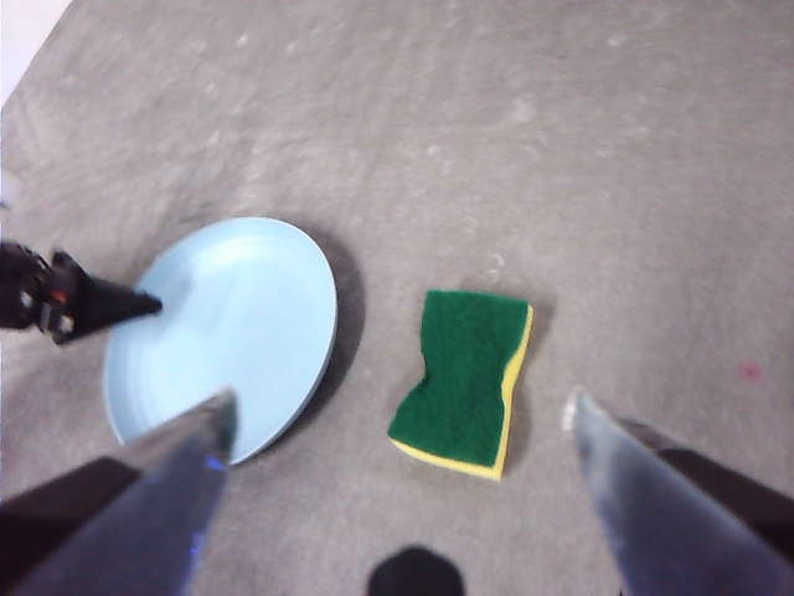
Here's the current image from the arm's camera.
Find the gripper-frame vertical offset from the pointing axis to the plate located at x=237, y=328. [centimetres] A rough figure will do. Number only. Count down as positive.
11
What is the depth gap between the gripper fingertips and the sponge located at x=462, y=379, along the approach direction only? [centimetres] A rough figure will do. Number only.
17
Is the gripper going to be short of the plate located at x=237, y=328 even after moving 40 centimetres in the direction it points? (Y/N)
N
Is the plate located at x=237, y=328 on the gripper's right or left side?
left
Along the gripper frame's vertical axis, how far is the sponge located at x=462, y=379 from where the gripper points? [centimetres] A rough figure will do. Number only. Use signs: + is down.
9
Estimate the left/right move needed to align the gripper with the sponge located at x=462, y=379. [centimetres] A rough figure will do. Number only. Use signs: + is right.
3
